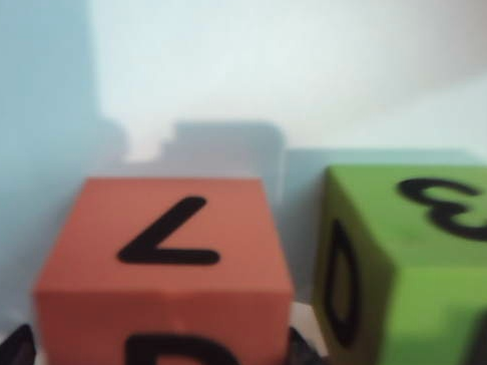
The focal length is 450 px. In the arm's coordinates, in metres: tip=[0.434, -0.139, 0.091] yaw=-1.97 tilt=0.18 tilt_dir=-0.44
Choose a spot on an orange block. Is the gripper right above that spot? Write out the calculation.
Orange block: pixel (163, 285)
Going straight down, the gripper lands at: (157, 343)
Error right in the picture ≈ 0.002 m
Error up in the picture ≈ 0.017 m
Picture right, in the arm's axes = (cos(yaw), sin(yaw)) = (cos(-1.97), sin(-1.97)) = (-0.389, -0.921)
Picture up, in the arm's axes = (-sin(yaw), cos(yaw)) = (0.921, -0.389)
Move = error right × picture right + error up × picture up = 0.002 × (-0.389, -0.921) + 0.017 × (0.921, -0.389) = (0.015, -0.008) m
Target = tip + move = (0.434, -0.139) + (0.015, -0.008) = (0.449, -0.147) m
Length of the move = √(0.015² + (-0.008)²) = 0.017 m
Lined up (within 0.02 m)? 0.017 < 0.02, so yes
